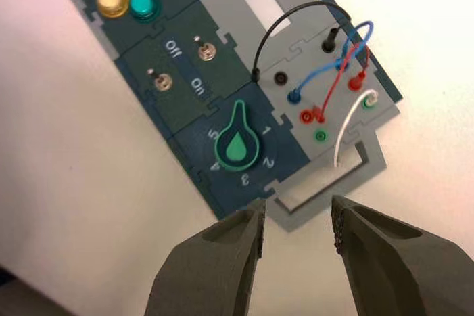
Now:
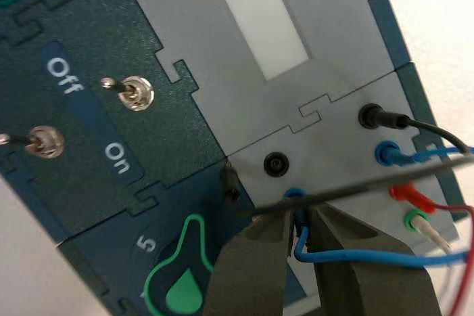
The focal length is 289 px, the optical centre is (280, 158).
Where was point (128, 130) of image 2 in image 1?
[203, 71]
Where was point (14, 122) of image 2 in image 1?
[150, 74]
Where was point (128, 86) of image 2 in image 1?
[204, 48]
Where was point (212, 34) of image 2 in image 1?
[242, 18]
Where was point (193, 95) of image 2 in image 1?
[234, 49]
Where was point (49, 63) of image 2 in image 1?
[166, 44]
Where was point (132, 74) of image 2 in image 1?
[205, 42]
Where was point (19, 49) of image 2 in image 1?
[154, 39]
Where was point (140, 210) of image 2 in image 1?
[210, 114]
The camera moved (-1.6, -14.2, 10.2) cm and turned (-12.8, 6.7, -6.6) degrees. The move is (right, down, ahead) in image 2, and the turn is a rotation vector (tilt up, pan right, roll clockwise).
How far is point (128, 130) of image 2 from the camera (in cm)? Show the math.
Match in image 1: (203, 71)
Lens distortion: small
With the camera's turn undone = (203, 71) rotated by (12.8, -6.7, 6.6) degrees = (171, -23)
Disparity in y = -23 − 130 = -153 px
Pixels from centre = -23 − 158 = -181 px
Depth = (focal length × move down − pixels from centre × move ahead) / disparity = (289 × (-14.2) − (-181) × 10.2) / (-153) = (-4103.8 − (-1846.2)) / (-153) = -2257.6 / (-153) = 14.8 cm
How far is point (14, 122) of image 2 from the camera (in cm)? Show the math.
Match in image 1: (150, 74)
Lens distortion: small
With the camera's turn undone = (150, 74) rotated by (12.8, -6.7, 6.6) degrees = (106, -31)
Disparity in y = -31 − 122 = -153 px
Pixels from centre = -31 − 158 = -189 px
Depth = (focal length × move down − pixels from centre × move ahead) / disparity = (289 × (-14.2) − (-189) × 10.2) / (-153) = (-4103.8 − (-1927.8)) / (-153) = -2176 / (-153) = 14.2 cm
